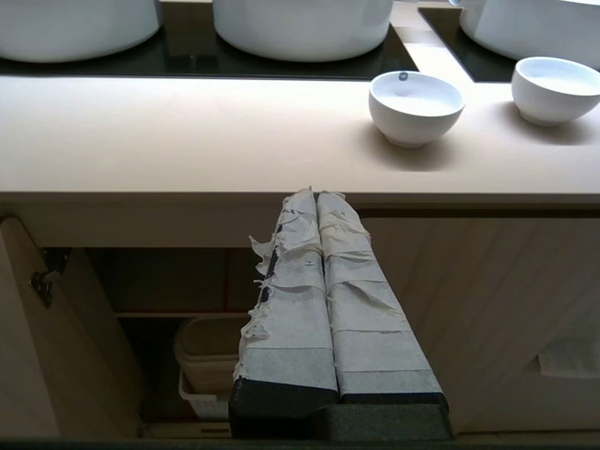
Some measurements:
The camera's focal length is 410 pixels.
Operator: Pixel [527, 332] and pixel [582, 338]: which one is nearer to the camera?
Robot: That's pixel [527, 332].
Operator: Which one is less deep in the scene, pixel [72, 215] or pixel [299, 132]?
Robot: Should be pixel [72, 215].
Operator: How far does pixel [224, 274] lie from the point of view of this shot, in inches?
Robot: Around 34.8 inches.
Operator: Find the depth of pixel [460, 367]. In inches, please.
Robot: It's roughly 30.8 inches from the lens.
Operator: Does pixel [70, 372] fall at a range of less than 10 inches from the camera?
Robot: no
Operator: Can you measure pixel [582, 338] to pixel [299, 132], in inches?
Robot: They're about 28.8 inches apart.
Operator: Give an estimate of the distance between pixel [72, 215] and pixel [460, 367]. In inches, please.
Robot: They're about 28.0 inches apart.
